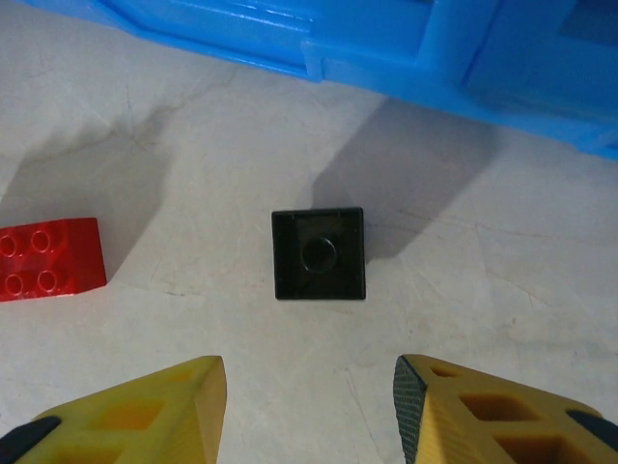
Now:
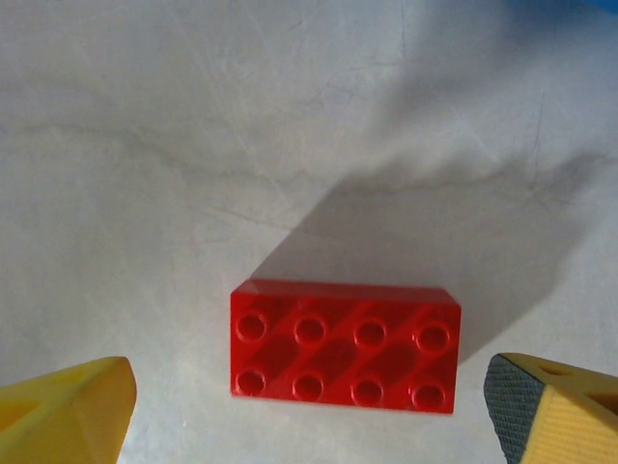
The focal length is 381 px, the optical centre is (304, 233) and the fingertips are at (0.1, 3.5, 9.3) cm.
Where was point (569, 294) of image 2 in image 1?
[171, 206]
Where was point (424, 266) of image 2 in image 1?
[82, 204]
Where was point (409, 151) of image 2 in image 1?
[58, 129]
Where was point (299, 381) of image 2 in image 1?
out of view
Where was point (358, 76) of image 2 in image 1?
[21, 87]
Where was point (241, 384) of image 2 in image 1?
out of view
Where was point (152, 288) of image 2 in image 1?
out of view
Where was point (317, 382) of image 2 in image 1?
out of view
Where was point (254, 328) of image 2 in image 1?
out of view
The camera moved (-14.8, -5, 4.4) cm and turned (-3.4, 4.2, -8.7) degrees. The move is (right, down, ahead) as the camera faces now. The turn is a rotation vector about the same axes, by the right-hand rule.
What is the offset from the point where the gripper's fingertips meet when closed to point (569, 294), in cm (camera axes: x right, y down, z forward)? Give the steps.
Match in image 1: (171, 206)
Lens distortion: small
Without the rotation = (171, 206) rotated by (3.4, -4.2, 8.7) degrees = (145, 159)
Parallax in x = 145 - 569 = -424 px
Pixels from centre = 145 - 304 = -159 px
Depth = (focal length × move right - pixels from centre × move ahead) / parallax = (381 × (-14.8) - (-159) × 4.4) / (-424) = (-5638.8 - (-699.6)) / (-424) = -4939.2 / (-424) = 11.6 cm
Right of the camera = (x - centre x) × depth / focal length = (569 - 304) × 11.6 / 381 = 8.1 cm
Down from the camera = (y - centre y) × depth / focal length = (294 - 233) × 11.6 / 381 = 1.9 cm
Offset = (right, down, depth) - fingertips = (8.1, 1.9, 11.6) - (0.1, 3.5, 9.3) = (8.0, -1.6, 2.3) cm
Between the fingers? no
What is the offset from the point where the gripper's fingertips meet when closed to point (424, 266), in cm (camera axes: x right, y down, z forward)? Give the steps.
Match in image 1: (82, 204)
Lens distortion: small
Without the rotation = (82, 204) rotated by (3.4, -4.2, 8.7) degrees = (50, 142)
Parallax in x = 50 - 424 = -374 px
Pixels from centre = 50 - 304 = -254 px
Depth = (focal length × move right - pixels from centre × move ahead) / parallax = (381 × (-14.8) - (-254) × 4.4) / (-374) = (-5638.8 - (-1117.6)) / (-374) = -4521.2 / (-374) = 12.1 cm
Right of the camera = (x - centre x) × depth / focal length = (424 - 304) × 12.1 / 381 = 3.8 cm
Down from the camera = (y - centre y) × depth / focal length = (266 - 233) × 12.1 / 381 = 1.0 cm
Offset = (right, down, depth) - fingertips = (3.8, 1.0, 12.1) - (0.1, 3.5, 9.3) = (3.7, -2.5, 2.8) cm
Between the fingers? no
